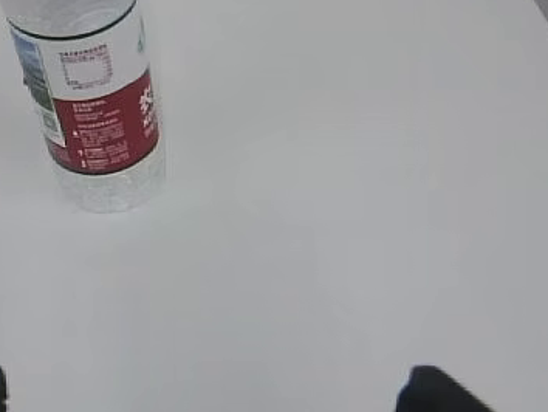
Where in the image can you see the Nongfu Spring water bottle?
(81, 62)

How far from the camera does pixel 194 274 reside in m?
0.40

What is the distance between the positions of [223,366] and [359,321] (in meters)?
0.07

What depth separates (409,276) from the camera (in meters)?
0.40

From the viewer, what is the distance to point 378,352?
1.225 feet

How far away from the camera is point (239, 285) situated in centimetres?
39.5

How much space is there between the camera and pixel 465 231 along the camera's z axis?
423 mm

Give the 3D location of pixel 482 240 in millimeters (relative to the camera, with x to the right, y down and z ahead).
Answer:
(110, 19, 419)

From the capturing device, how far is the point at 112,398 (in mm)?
352

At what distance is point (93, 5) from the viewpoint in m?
0.33

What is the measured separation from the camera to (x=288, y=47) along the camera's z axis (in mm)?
518

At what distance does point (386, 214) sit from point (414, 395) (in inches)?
12.72

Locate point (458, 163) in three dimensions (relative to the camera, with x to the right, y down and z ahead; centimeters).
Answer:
(10.6, -2.4, 45.4)

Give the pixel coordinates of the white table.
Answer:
(355, 202)

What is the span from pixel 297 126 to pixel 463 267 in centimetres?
13.3

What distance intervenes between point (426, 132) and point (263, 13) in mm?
151

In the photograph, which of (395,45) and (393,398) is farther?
(395,45)
